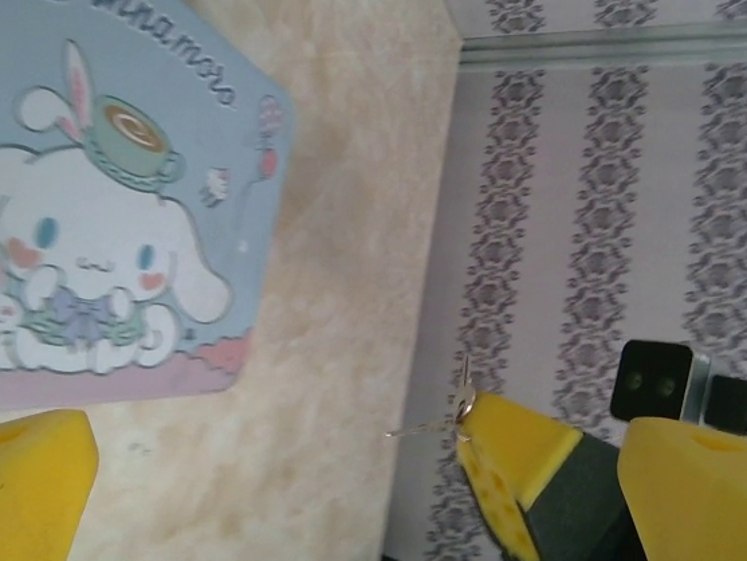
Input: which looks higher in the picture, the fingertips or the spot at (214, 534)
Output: The fingertips are higher in the picture.
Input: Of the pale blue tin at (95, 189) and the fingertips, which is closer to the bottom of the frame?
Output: The fingertips are closer to the bottom edge than the pale blue tin at (95, 189).
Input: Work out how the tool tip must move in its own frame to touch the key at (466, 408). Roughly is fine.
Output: Measured from the fingertips in the gripper's frame, the key at (466, 408) lies 4 centimeters to the right, 7 centimeters down and 9 centimeters forward.
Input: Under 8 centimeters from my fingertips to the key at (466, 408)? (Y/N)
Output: N
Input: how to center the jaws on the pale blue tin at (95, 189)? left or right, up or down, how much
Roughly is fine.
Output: Getting the TCP in line with the pale blue tin at (95, 189) takes 7 centimeters to the left and 2 centimeters up.
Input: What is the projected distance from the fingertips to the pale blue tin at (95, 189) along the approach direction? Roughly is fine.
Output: The forward offset of the pale blue tin at (95, 189) from the gripper's fingertips along the tool axis is 7 centimeters.
